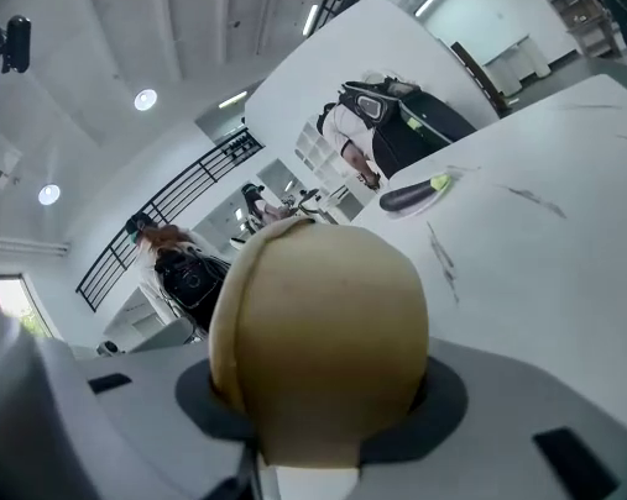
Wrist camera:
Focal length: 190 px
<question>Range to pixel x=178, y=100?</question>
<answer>approximately 344 centimeters</answer>
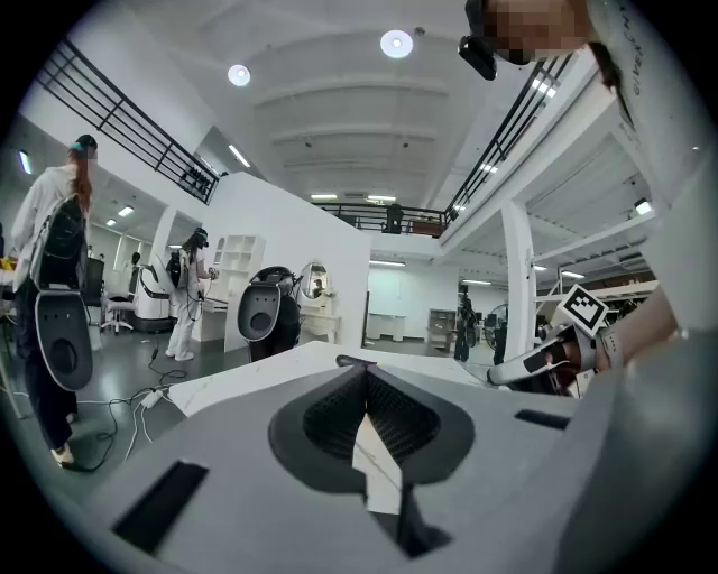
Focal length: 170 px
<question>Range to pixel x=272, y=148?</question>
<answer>approximately 447 centimeters</answer>
